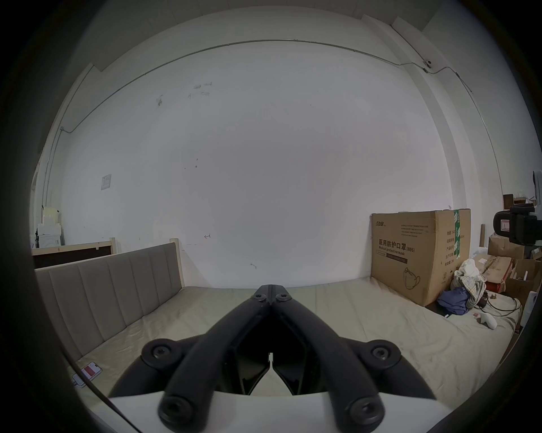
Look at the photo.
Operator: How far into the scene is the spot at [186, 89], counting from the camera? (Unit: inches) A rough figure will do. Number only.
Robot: 45
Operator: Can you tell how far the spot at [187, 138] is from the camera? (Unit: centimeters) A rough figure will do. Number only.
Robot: 113
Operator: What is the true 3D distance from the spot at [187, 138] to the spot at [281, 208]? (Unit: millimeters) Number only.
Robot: 984
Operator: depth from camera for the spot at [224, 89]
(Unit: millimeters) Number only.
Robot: 1140
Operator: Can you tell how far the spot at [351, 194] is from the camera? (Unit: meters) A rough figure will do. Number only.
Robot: 1.11
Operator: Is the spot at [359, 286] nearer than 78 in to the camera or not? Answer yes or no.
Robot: yes
